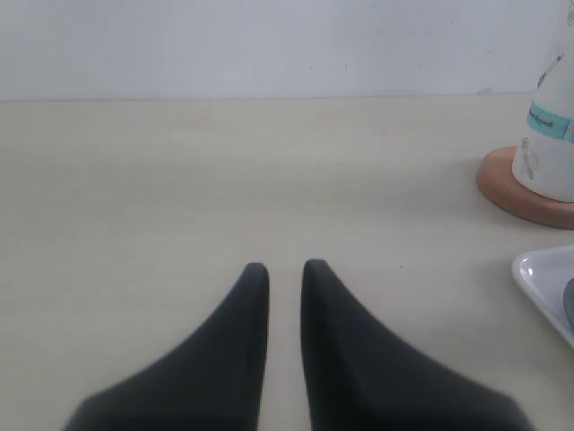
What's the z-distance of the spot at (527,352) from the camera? 30.1 cm
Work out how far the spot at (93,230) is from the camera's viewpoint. 40.1 cm
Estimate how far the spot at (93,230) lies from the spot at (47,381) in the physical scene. 15.1 cm
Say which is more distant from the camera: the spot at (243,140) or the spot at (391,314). the spot at (243,140)
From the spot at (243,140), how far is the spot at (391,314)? 30.4 cm
